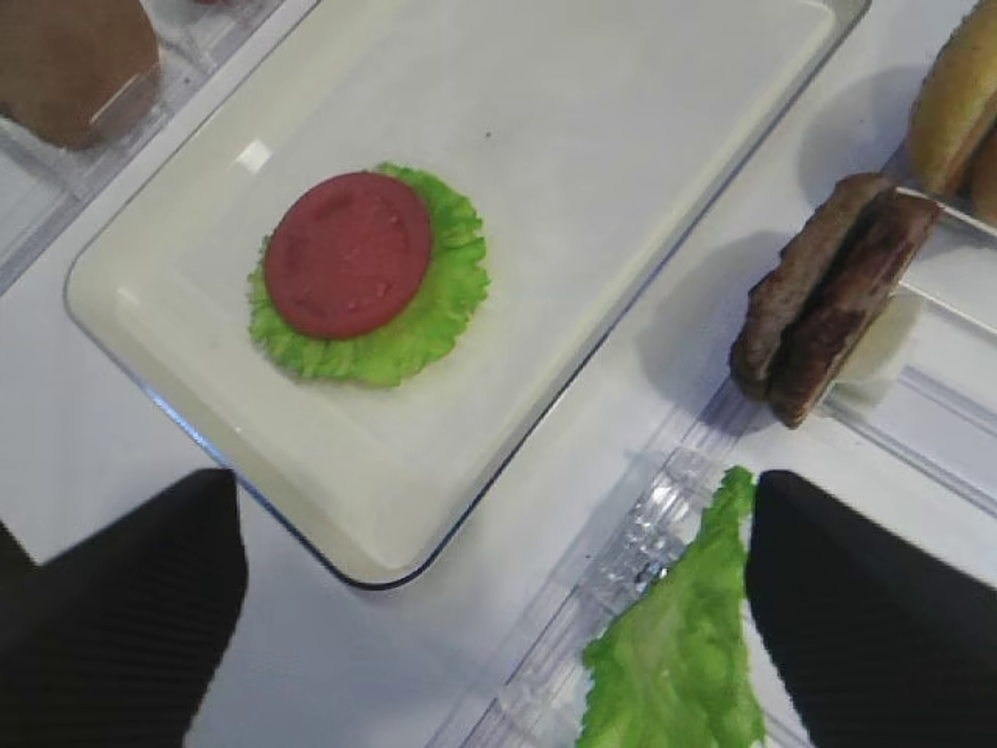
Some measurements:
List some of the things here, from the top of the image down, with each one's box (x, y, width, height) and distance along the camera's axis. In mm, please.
white tray: [67, 0, 796, 586]; 384 mm
clear plastic container: [0, 0, 282, 293]; 448 mm
bread bun: [907, 0, 90, 196]; 265 mm
bread bun: [0, 0, 159, 148]; 406 mm
green lettuce leaf: [249, 164, 240, 222]; 346 mm
red tomato slice: [263, 173, 170, 167]; 352 mm
clear plastic container: [430, 206, 567, 542]; 302 mm
green lettuce leaf: [576, 468, 189, 280]; 228 mm

